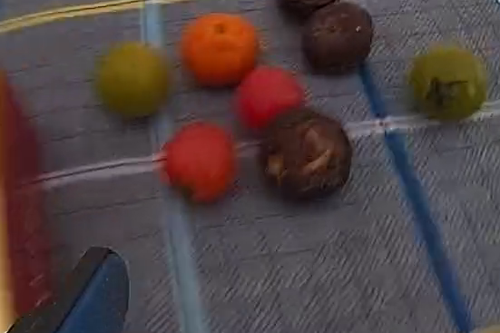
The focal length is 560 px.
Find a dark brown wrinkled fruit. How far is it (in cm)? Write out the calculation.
Location: (304, 159)
Opposite edges: (259, 154), (351, 154)
Size in pixels = 351 - 259 = 92 px
Real size ≈ 3.8 cm
Distance = focal length * real size / size in pixels = 560 * 3.8 / 92 = 23.1 cm
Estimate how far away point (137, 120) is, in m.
0.258
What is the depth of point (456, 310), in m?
0.208
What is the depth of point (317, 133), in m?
0.228
